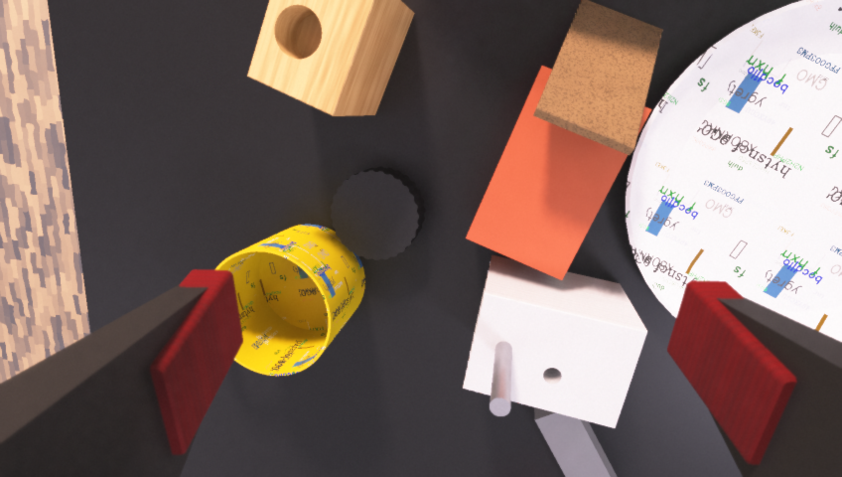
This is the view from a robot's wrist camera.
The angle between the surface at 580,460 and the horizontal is 0°.
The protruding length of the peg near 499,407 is 0.051 m.
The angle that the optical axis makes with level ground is 72°.
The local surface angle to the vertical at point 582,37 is 41°.
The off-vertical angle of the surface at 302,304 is 90°.
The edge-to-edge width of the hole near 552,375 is 0.009 m.
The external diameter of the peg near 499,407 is 0.008 m.
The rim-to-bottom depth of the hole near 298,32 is 0.022 m.
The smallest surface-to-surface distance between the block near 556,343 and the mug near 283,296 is 0.075 m.
